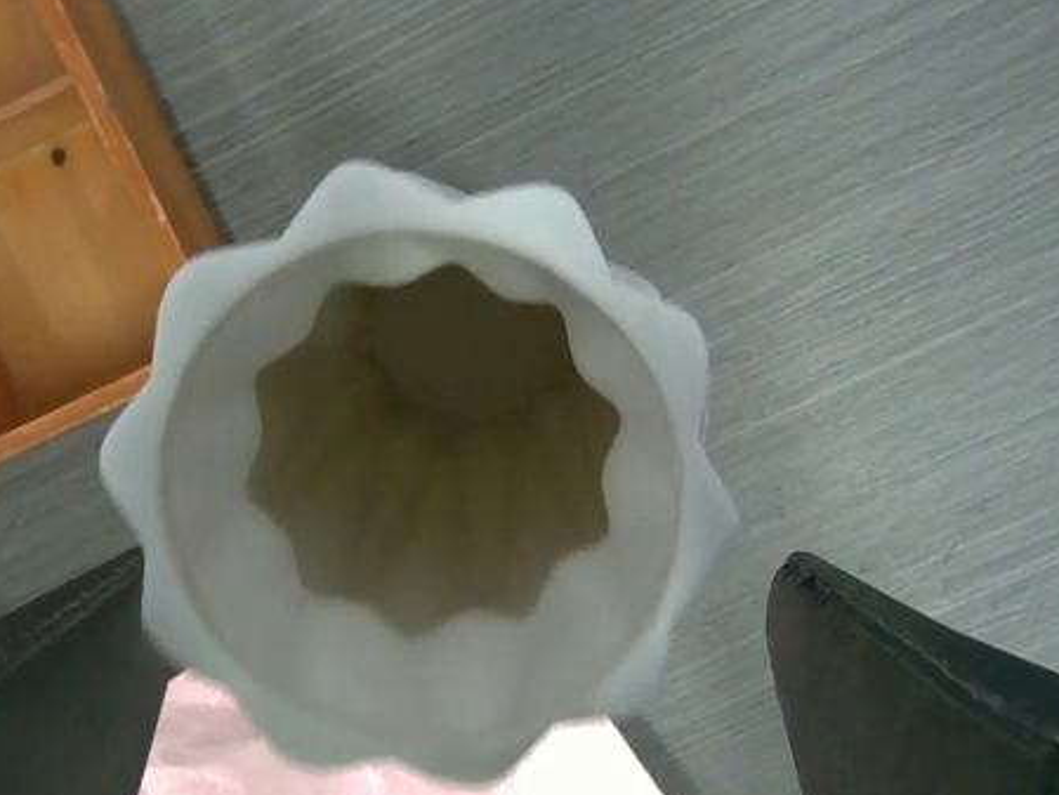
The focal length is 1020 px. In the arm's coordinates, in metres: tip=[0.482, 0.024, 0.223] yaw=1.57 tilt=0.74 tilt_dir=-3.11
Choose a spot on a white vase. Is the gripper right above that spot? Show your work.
White vase: at (376, 517)
Where the gripper would land: (465, 570)
Offset right in the picture ≈ -0.014 m
Offset up in the picture ≈ 0.006 m
Picture right, in the arm's axes = (cos(yaw), sin(yaw)) = (cos(1.57), sin(1.57)) = (0.001, 1.000)
Picture up, in the arm's axes = (-sin(yaw), cos(yaw)) = (-1.000, 0.001)
Move = offset right × picture right + offset up × picture up = -0.014 × (0.001, 1.000) + 0.006 × (-1.000, 0.001) = (-0.006, -0.014) m
New position = tip + move = (0.482, 0.024) + (-0.006, -0.014) = (0.476, 0.010) m
Distance to move = √((-0.006)² + (-0.014)²) = 0.015 m
Lined up (within 0.02 m)? 0.015 < 0.02, so yes
